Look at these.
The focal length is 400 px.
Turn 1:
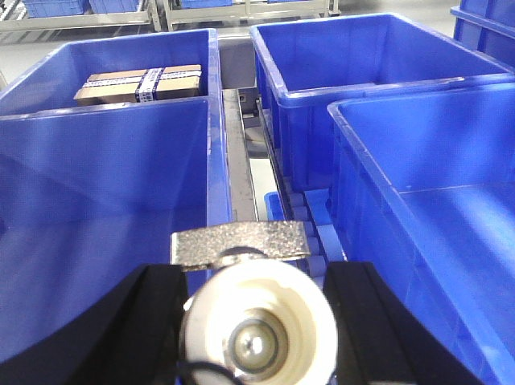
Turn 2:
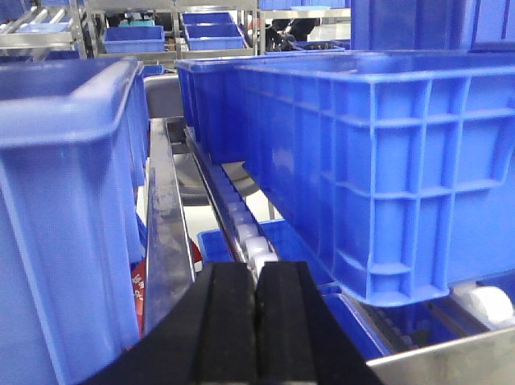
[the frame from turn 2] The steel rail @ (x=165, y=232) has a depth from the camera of 0.389 m.
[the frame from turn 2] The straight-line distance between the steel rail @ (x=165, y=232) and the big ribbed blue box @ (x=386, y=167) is 0.221 m.
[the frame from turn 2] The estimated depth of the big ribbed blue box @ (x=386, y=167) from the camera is 0.263 m.
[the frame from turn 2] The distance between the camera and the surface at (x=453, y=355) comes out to 0.235 m.
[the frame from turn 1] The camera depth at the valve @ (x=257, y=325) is 0.099 m.
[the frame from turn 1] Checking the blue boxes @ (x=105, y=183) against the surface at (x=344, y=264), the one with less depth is the surface at (x=344, y=264).
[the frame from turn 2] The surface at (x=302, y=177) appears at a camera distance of 0.372 m.
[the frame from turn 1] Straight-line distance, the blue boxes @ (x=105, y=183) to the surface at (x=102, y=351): 0.514 m.
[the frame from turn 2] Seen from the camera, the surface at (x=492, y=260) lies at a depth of 0.307 m.
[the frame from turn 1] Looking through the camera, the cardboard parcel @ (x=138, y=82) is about 0.866 m away.
